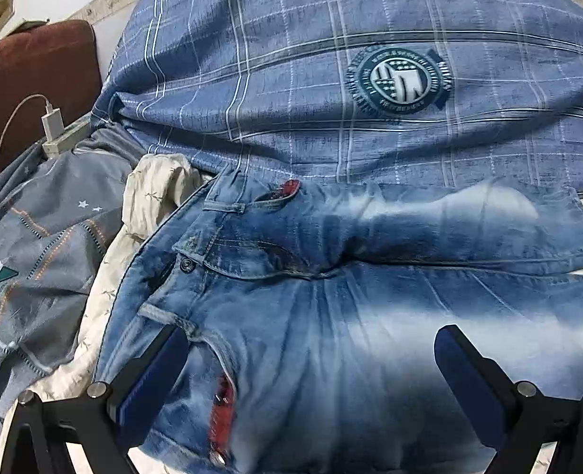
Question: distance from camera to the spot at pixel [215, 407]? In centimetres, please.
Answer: It's 16.2 cm away.

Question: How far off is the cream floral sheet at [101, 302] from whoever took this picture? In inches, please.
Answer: It's about 10.6 in away.

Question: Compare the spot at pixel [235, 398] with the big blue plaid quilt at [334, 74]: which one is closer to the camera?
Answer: The spot at pixel [235, 398], I think.

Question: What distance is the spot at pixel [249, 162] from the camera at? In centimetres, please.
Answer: It's about 43.5 cm away.

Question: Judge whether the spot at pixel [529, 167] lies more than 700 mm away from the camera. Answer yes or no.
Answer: No

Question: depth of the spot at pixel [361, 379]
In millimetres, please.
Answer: The depth is 184 mm.

